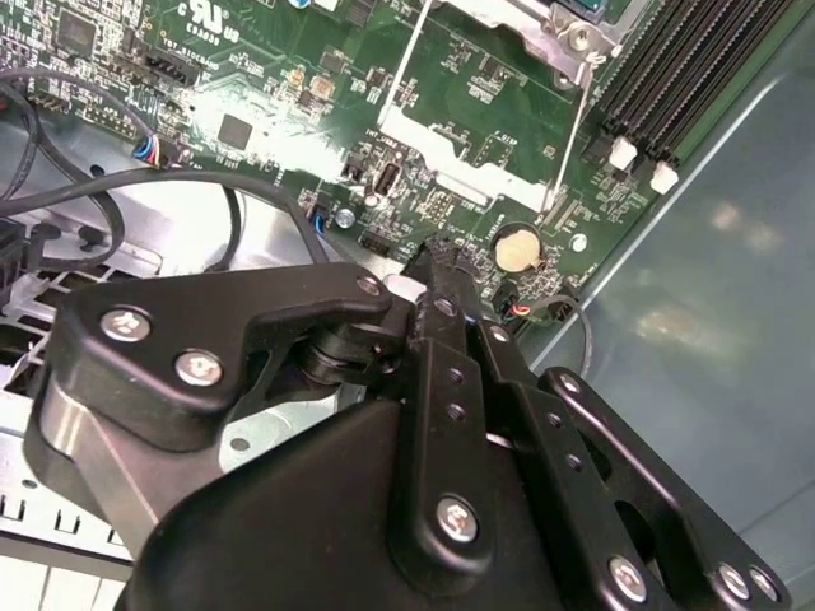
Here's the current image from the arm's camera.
Looking at the metal surround at pixel <567, 33> and the coin battery at pixel <517, 246>, what sits nearer the lens is the metal surround.
To grasp the coin battery at pixel <517, 246>, the gripper must open about 2.0 cm.
